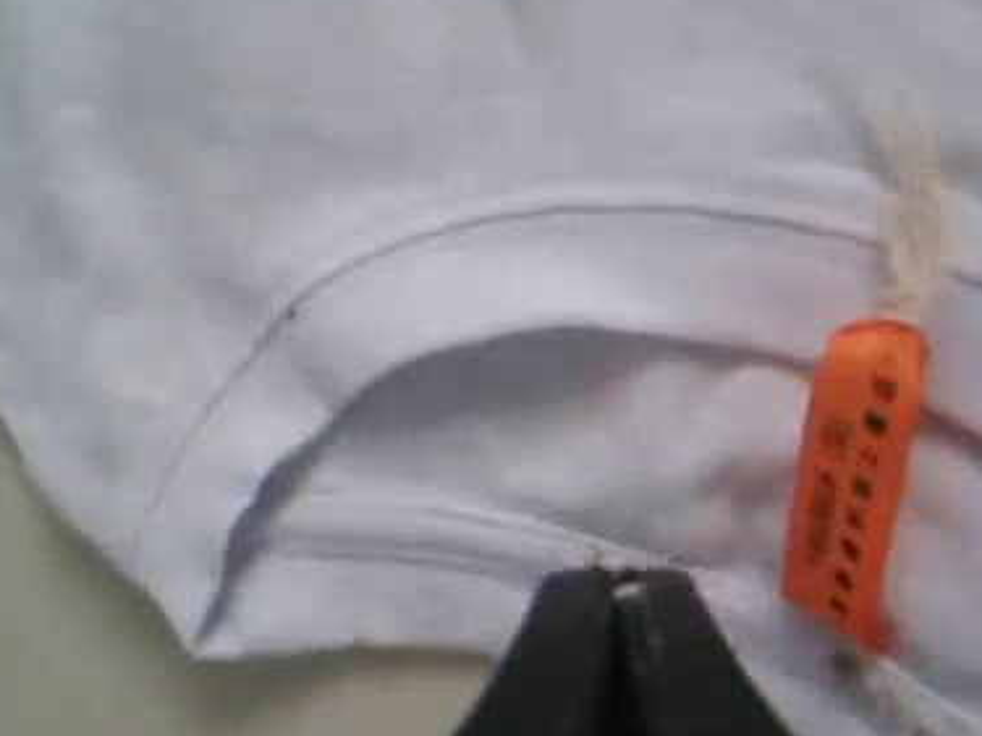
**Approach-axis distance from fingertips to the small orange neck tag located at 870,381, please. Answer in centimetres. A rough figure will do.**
5 cm

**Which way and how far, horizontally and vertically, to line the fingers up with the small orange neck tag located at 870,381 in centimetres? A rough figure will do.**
right: 3 cm / up: 1 cm

